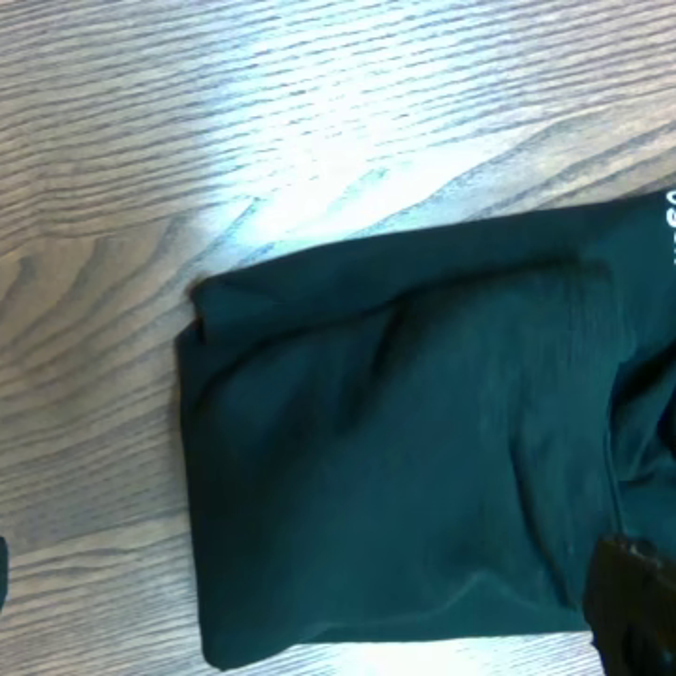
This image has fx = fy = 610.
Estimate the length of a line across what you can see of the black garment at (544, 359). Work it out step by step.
Physical size ≈ 17.8 cm
Opposite edges: (534, 212), (565, 630)
Size in the image = sqrt((565 - 534)^2 + (630 - 212)^2) = 419 px
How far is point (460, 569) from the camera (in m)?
0.236
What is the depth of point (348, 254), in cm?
24.7
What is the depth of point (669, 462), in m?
0.250
